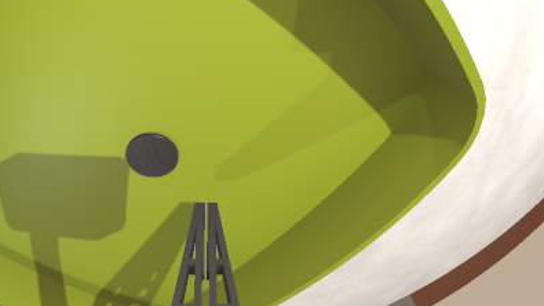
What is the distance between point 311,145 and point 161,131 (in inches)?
2.61

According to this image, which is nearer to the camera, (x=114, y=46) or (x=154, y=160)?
(x=114, y=46)

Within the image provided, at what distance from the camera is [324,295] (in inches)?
10.03

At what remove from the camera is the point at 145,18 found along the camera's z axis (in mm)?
84

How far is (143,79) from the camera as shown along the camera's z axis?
9.6cm

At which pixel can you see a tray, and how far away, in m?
(186, 54), 0.095 m

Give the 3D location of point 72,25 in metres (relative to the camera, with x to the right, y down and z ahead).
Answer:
(-0.067, -0.043, 0.077)

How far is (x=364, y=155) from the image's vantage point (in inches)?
5.79

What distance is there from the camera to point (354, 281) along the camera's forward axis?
252mm

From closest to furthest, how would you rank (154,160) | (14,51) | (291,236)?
(14,51) < (154,160) < (291,236)

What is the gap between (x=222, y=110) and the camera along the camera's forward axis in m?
0.113

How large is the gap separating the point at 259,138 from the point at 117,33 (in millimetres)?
70

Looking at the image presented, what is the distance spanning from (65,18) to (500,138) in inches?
10.97

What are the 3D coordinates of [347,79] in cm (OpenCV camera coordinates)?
(3.2, -3.0, 11.8)

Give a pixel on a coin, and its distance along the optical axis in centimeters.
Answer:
(152,155), 11.4 centimeters

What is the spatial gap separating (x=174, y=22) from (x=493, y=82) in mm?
187

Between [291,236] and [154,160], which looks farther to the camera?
[291,236]

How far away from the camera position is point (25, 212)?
0.120m

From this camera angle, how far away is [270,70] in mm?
108
